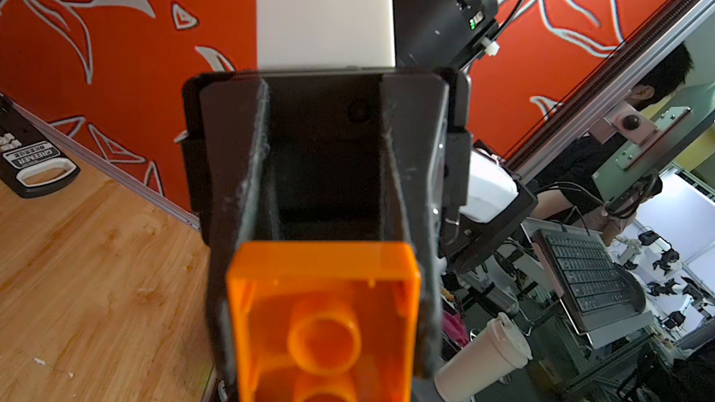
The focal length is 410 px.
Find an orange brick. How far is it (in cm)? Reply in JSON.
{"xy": [324, 383], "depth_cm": 7.6}
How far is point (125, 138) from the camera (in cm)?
74.3
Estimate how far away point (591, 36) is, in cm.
64.9
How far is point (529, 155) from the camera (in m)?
0.718
